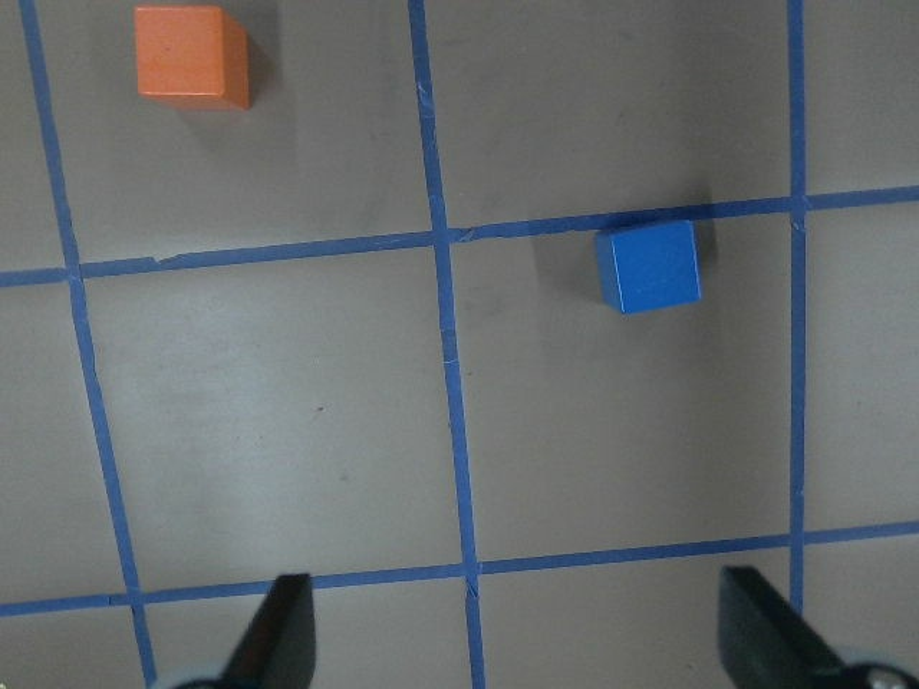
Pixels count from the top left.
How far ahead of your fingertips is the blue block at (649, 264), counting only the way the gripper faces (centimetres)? 24.8 centimetres.
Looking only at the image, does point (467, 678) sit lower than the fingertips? Yes.
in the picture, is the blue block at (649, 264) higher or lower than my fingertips Higher.
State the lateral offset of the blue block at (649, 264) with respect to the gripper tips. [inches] Right 3.9 inches.
